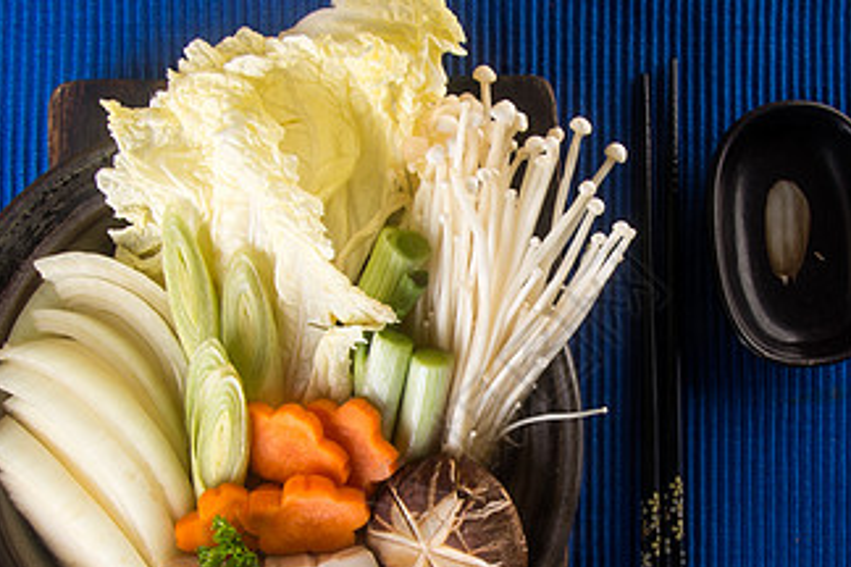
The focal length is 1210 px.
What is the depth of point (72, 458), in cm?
38.9
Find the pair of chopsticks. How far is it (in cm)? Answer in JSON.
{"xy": [663, 408], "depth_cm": 45.3}
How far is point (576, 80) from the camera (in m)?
0.476
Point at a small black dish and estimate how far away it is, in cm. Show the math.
Pixel: (833, 234)
Edges: (786, 103), (815, 363)
Span in the image = √((815 − 786)² + (363 − 103)²) = 262 px
Actual span ≈ 10.0 cm
Depth = focal length × actual span / span in the image = 1210 × 10.0 / 262 = 46.2 cm
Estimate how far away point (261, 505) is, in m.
0.386
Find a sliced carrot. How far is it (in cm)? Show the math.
Pixel: (308, 515)
Edges: (256, 523), (369, 507)
Span in the image = √((369 − 256)² + (523 − 507)²) = 114 px
Actual span ≈ 3.6 cm
Depth = focal length × actual span / span in the image = 1210 × 3.6 / 114 = 38.2 cm
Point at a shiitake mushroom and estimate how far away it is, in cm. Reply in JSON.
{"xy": [447, 536], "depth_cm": 37.3}
